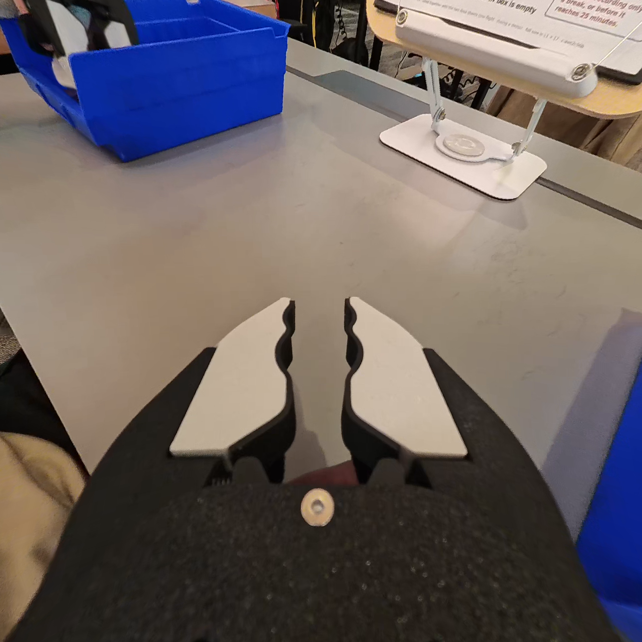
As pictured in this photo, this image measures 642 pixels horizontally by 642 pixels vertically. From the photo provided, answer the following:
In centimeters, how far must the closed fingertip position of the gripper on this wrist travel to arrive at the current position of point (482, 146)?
44.9

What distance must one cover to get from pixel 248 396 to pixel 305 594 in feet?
0.146

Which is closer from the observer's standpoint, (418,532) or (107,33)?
(418,532)

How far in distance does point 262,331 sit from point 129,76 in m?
0.363

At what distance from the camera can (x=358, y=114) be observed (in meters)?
0.472

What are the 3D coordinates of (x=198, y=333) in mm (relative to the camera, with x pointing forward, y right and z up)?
(215, -98, -10)

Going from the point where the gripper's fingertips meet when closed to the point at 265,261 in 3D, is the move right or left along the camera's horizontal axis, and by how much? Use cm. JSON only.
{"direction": "left", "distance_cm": 5.3}

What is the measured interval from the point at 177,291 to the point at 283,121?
36.2 centimetres

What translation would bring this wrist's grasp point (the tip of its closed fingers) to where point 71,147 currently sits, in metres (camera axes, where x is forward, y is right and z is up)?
(0.202, -0.319, 0.212)

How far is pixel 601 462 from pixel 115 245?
43.2cm

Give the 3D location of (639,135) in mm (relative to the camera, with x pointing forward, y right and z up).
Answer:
(1057, 1249, 729)

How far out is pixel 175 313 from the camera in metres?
0.224

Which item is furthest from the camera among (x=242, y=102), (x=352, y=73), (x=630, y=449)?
(x=352, y=73)

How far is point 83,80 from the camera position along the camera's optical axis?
0.261 meters

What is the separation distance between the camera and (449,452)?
0.205ft

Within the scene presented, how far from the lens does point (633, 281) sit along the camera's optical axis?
11.32 inches

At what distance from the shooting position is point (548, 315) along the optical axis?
253mm

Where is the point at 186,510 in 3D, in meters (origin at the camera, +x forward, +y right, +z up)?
(0.049, -0.024, -0.034)

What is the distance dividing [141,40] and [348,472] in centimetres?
65.3

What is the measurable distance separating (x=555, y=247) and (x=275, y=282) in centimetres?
32.3

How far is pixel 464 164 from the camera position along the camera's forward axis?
39.5 cm

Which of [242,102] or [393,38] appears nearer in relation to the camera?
[393,38]

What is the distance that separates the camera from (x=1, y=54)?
0.477m

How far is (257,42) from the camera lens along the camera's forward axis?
0.350 m

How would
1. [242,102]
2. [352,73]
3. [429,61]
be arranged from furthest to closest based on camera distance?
1. [352,73]
2. [242,102]
3. [429,61]

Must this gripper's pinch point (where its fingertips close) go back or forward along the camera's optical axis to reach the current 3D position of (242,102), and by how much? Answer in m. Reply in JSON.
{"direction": "forward", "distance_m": 0.246}

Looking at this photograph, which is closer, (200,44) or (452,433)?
(452,433)
